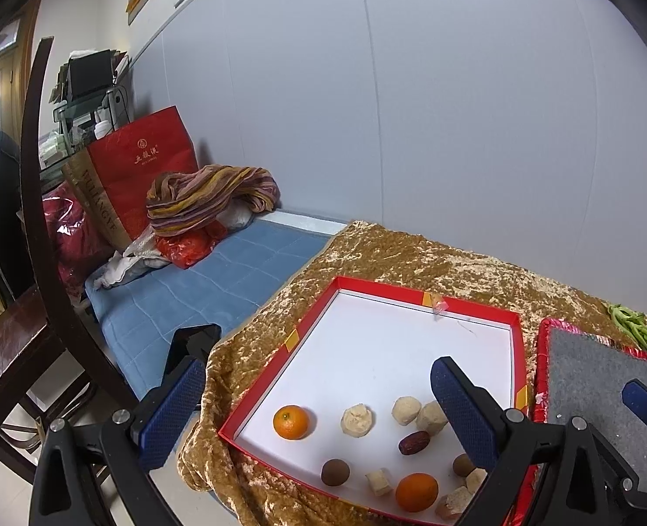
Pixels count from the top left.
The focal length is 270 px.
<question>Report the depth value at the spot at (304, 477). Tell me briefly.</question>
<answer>Somewhere near 17.6 centimeters.</answer>
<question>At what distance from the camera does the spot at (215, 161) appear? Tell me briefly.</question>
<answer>About 73.9 centimeters from the camera.</answer>
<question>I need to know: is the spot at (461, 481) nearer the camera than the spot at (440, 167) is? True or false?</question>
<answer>true</answer>
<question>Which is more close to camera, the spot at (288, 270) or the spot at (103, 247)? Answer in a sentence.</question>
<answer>The nearer one is the spot at (288, 270).</answer>
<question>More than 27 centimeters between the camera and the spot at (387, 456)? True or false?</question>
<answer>false</answer>
